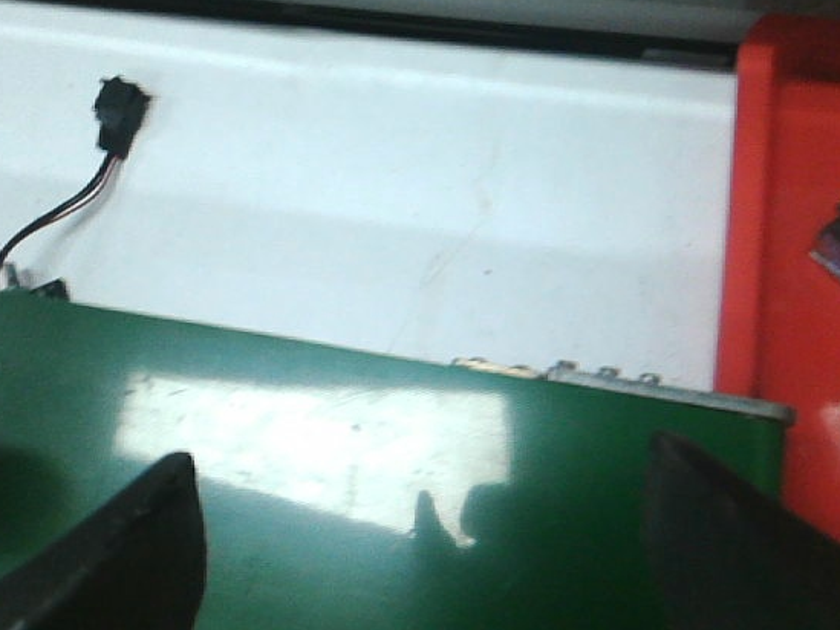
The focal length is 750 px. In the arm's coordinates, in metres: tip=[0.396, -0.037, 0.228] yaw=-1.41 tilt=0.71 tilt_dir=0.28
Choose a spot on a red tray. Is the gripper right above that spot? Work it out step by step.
Red tray: at (822, 121)
Going straight down, the gripper lands at: (477, 534)
Offset right in the picture ≈ 0.159 m
Offset up in the picture ≈ 0.174 m
Picture right, in the arm's axes = (cos(yaw), sin(yaw)) = (cos(-1.41), sin(-1.41)) = (0.160, -0.987)
Picture up, in the arm's axes = (-sin(yaw), cos(yaw)) = (0.987, 0.160)
Move = offset right × picture right + offset up × picture up = 0.159 × (0.160, -0.987) + 0.174 × (0.987, 0.160) = (0.197, -0.129) m
New position = tip + move = (0.396, -0.037) + (0.197, -0.129) = (0.593, -0.166) m
Length of the move = √(0.197² + (-0.129)²) = 0.235 m
Lined up (within 0.02 m)? 0.235 ≥ 0.02, so no
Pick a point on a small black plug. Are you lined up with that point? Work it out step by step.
Small black plug: at (121, 103)
Going straight down, the gripper lands at: (477, 534)
Offset right in the picture ≈ -0.168 m
Offset up in the picture ≈ 0.210 m
Picture right, in the arm's axes = (cos(yaw), sin(yaw)) = (cos(-1.41), sin(-1.41)) = (0.160, -0.987)
Picture up, in the arm's axes = (-sin(yaw), cos(yaw)) = (0.987, 0.160)
Move = offset right × picture right + offset up × picture up = -0.168 × (0.160, -0.987) + 0.210 × (0.987, 0.160) = (0.180, 0.199) m
New position = tip + move = (0.396, -0.037) + (0.180, 0.199) = (0.576, 0.162) m
Length of the move = √(0.180² + 0.199²) = 0.268 m
Lined up (within 0.02 m)? 0.268 ≥ 0.02, so no
